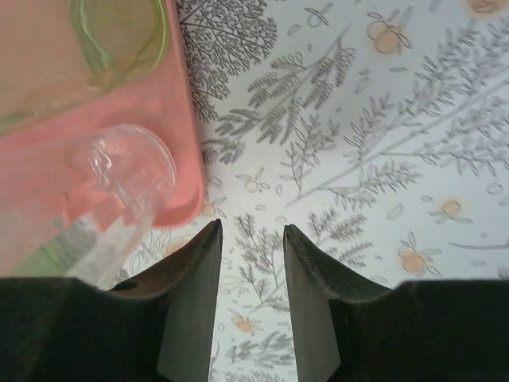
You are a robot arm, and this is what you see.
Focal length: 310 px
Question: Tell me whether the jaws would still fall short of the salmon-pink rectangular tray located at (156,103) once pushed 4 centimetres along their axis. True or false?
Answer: True.

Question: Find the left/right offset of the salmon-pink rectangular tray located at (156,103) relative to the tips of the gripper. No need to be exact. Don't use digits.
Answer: Six centimetres left.

